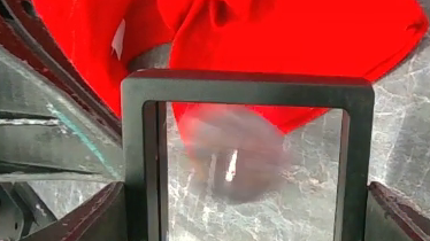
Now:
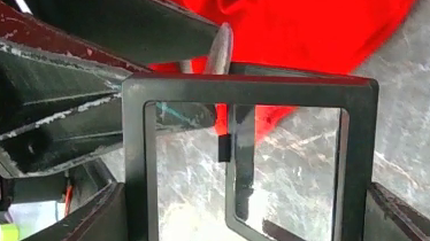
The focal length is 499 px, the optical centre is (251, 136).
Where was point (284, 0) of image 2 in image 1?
[281, 28]
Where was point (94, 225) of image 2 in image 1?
on the gripper
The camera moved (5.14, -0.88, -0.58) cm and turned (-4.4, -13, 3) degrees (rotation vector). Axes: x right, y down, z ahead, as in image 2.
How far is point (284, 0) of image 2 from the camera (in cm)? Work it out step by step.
Same point in image 1: (281, 28)
Lens distortion: small
With the camera's turn undone = (281, 28) rotated by (4.4, 13, -3) degrees = (393, -23)
Shift in x = 393 - 284 = 109 px
Pixels from centre = 393 - 251 = 142 px
Depth = (focal length * move right - pixels from centre * move ahead) / shift = (499 * 5.14 - 142 * (-0.58)) / 109 = (2564.86 - (-82.36)) / 109 = 2647.22 / 109 = 24.3 cm
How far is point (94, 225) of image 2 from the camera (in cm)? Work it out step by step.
Same point in image 1: it moves with the camera, so can't triangulate
Depth: about 10.7 cm
